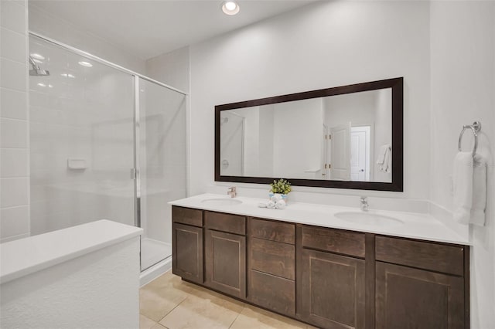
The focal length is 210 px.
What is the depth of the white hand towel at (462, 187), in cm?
99.3
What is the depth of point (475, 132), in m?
1.023
